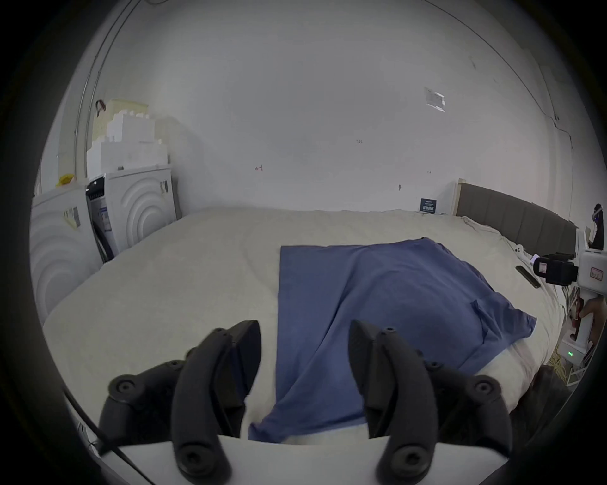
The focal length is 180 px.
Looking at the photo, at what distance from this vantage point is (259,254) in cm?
50.8

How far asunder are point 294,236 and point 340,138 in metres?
0.780

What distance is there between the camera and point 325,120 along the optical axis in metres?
0.947

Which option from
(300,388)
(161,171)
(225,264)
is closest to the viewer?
(300,388)

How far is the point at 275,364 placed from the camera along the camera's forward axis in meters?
0.220

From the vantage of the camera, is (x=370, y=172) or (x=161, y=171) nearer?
(x=161, y=171)

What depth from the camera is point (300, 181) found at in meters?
1.099

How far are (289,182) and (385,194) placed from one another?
667 mm

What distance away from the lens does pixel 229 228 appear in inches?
27.85

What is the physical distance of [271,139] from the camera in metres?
0.985

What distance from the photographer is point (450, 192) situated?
114.9cm

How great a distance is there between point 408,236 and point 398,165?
0.679 m

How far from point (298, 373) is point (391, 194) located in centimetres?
125.3

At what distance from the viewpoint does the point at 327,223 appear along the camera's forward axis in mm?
813

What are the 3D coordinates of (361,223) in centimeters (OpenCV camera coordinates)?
(27.7, -9.9, 83.5)

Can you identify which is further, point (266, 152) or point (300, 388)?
point (266, 152)

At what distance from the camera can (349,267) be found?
0.453 meters

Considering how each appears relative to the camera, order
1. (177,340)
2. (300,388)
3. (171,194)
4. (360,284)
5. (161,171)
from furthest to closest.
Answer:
(171,194), (161,171), (360,284), (177,340), (300,388)

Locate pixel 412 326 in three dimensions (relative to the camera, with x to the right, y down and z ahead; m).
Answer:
(0.202, 0.156, 0.273)

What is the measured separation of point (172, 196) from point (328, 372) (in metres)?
1.264

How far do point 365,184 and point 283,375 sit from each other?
3.846 feet

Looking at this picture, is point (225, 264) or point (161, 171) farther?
point (161, 171)

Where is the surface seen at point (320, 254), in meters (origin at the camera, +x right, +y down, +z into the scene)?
(0.046, 0.033, 0.510)
